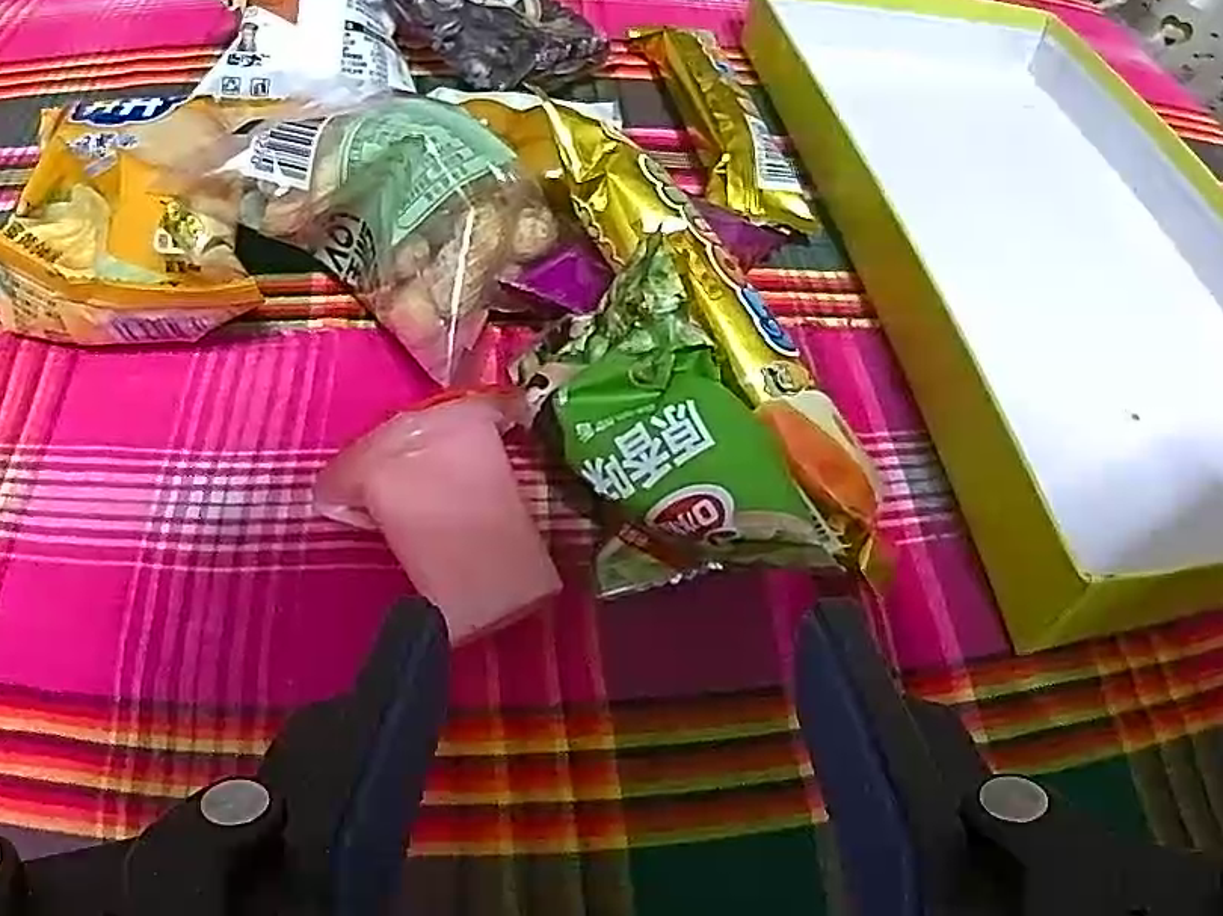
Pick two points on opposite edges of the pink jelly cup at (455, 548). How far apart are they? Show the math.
True size ≈ 4.5 cm
Opposite edges: (403, 411), (488, 634)
Size in pixels = sqrt((488 - 403)^2 + (634 - 411)^2) = 239 px
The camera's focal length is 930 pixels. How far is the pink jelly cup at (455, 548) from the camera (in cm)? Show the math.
Depth = focal length * true size / size in pixels = 930 * 4.5 / 239 = 17.5 cm
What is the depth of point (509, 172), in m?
0.21
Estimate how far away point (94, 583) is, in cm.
18.1
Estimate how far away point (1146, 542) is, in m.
0.21
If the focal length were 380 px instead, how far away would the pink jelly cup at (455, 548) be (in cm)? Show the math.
Depth = focal length * true size / size in pixels = 380 * 4.5 / 239 = 7.2 cm
